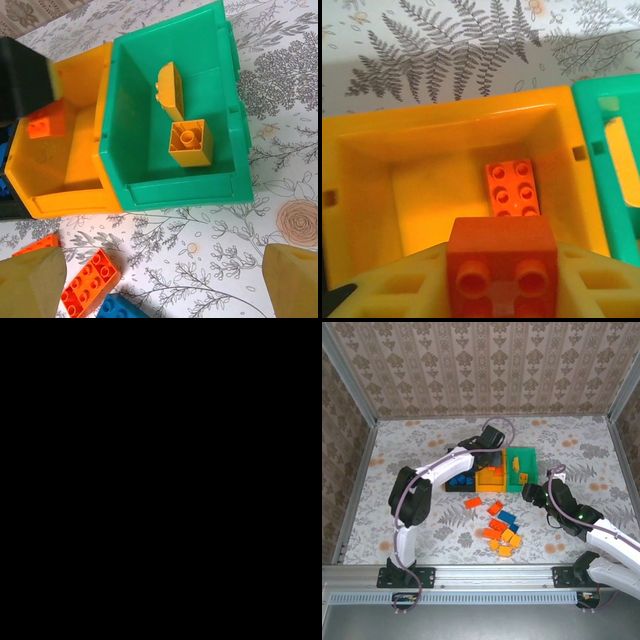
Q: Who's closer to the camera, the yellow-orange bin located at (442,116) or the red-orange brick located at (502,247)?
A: The red-orange brick.
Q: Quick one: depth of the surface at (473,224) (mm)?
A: 84 mm.
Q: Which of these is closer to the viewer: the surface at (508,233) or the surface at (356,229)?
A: The surface at (508,233).
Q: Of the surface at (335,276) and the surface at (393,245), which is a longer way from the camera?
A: The surface at (393,245).
